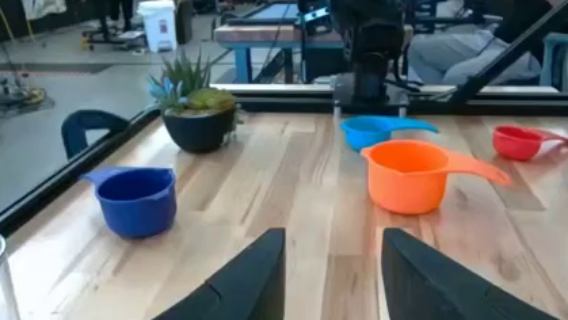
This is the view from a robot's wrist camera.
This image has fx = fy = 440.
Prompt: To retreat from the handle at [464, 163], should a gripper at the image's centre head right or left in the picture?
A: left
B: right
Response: A

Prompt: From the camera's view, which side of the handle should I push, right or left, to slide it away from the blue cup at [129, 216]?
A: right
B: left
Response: B

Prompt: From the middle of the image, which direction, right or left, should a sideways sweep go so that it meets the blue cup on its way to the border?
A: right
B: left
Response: B

